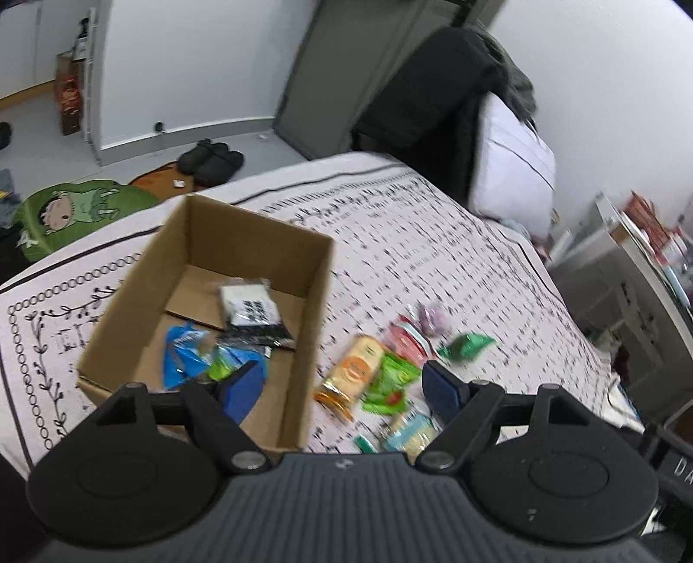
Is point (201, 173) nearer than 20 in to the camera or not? no
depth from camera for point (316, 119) ~53.1 in
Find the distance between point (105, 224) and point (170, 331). ~33.1 in
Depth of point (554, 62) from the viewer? ~25.5 in
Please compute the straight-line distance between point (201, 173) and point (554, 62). ~50.2 in
